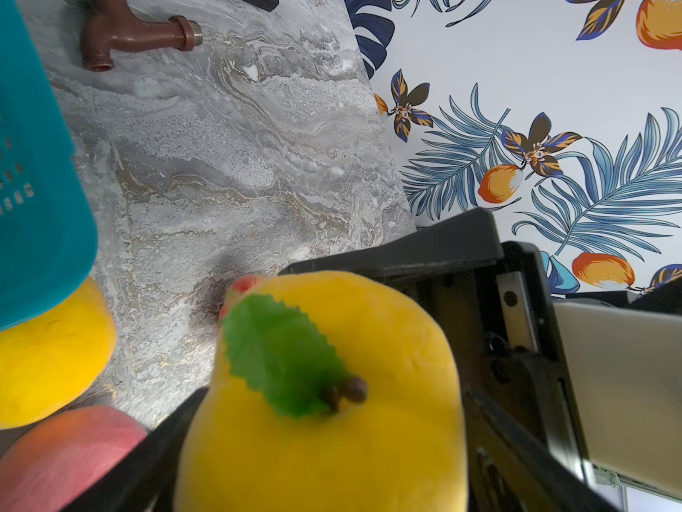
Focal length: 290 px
- nearer to lens (the spot at [333, 34] / the spot at [95, 231]): The spot at [95, 231].
- camera depth of the spot at [453, 178]: 0.63m.
- range to the spot at [94, 199]: 0.22m.
- the spot at [174, 222] farther than the spot at [9, 395] by: 0.12m.
- distance camera to the spot at [31, 226]: 0.14m.
